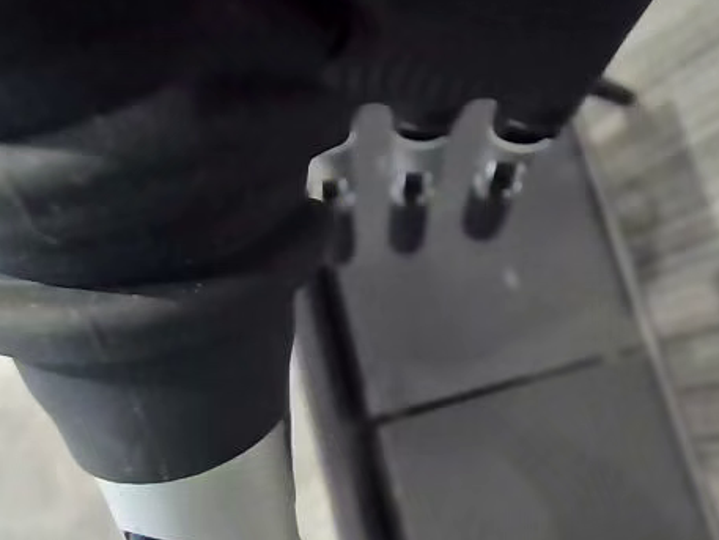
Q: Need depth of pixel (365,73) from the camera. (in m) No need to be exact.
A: 0.07 metres
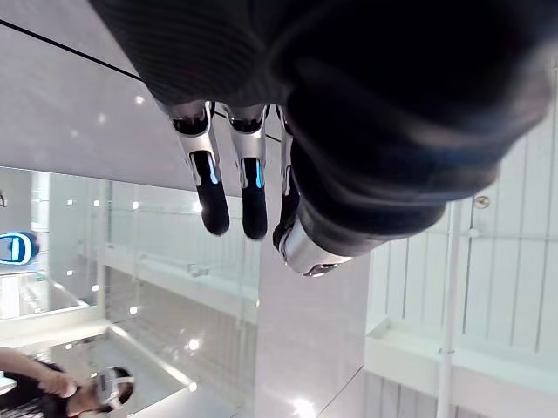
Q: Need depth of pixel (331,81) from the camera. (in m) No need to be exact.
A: 0.06 metres
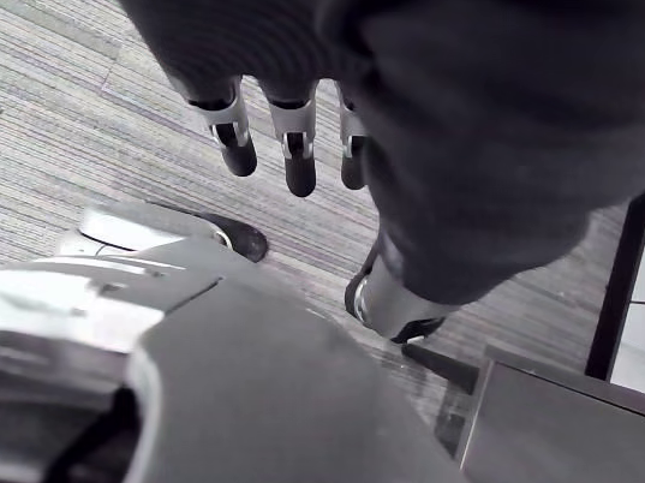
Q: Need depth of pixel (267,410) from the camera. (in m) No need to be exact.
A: 0.09 metres
